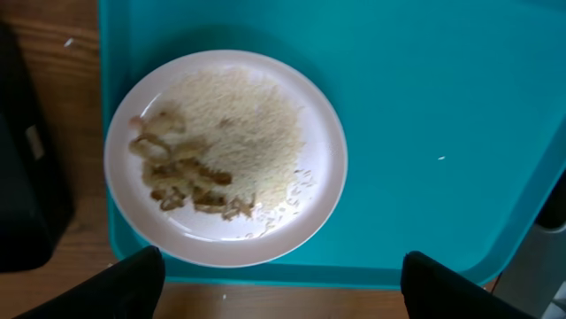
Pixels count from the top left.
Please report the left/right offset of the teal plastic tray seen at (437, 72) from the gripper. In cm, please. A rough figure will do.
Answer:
right: 13cm
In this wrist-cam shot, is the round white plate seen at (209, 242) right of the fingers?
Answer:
no
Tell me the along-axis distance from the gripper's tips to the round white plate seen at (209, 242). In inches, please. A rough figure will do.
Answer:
5in
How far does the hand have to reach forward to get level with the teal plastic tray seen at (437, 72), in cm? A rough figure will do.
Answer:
17cm
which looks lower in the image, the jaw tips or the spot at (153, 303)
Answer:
the spot at (153, 303)
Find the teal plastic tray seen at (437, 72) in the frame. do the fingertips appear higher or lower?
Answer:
lower
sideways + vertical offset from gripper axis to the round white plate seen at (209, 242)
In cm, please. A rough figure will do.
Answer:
left: 7cm, down: 11cm
